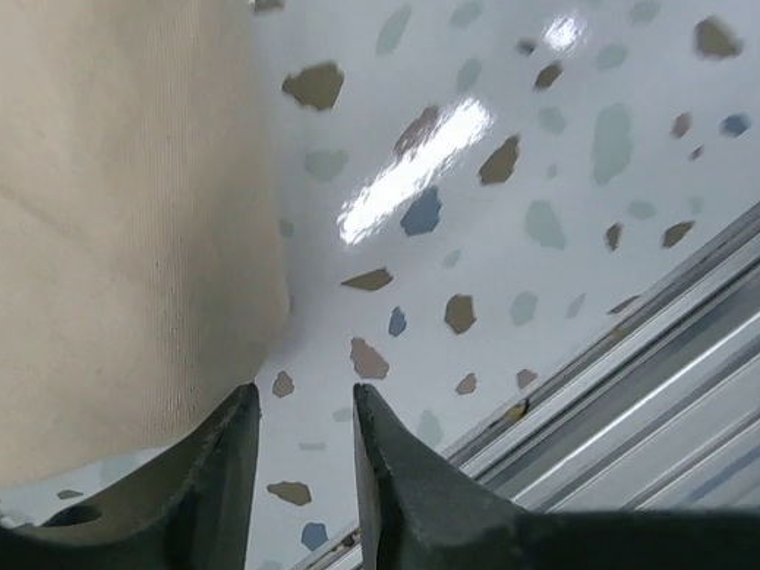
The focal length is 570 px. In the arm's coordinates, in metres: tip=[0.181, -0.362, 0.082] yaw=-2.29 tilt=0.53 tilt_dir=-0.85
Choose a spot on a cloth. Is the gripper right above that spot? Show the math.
Cloth: pixel (73, 274)
Going straight down, the gripper lands at: (301, 307)
Gap right in the image ≈ -0.077 m
Gap up in the image ≈ 0.016 m
Image right, in the arm's axes = (cos(yaw), sin(yaw)) = (cos(-2.29), sin(-2.29)) = (-0.659, -0.752)
Image up, in the arm's axes = (-sin(yaw), cos(yaw)) = (0.752, -0.659)
Move = gap right * image right + gap up * image up = -0.077 * (-0.659, -0.752) + 0.016 * (0.752, -0.659) = (0.063, 0.047) m
Goal = tip + move = (0.181, -0.362) + (0.063, 0.047) = (0.244, -0.315) m
Distance to move = sqrt(0.063^2 + 0.047^2) = 0.079 m
Lined up (within 0.02 m)? 0.079 >= 0.02, so no
